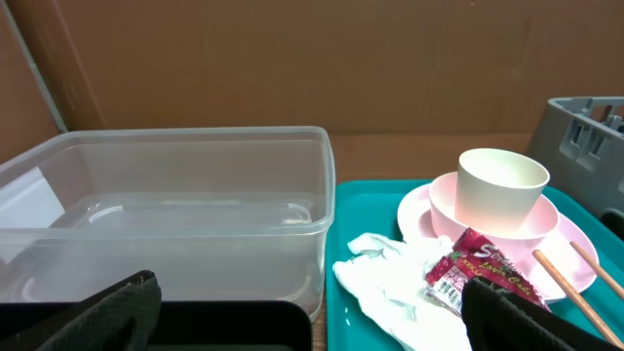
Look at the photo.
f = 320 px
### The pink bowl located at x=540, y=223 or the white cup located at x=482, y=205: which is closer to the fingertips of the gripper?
white cup

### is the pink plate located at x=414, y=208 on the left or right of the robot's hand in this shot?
right

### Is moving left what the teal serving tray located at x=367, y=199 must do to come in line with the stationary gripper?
yes

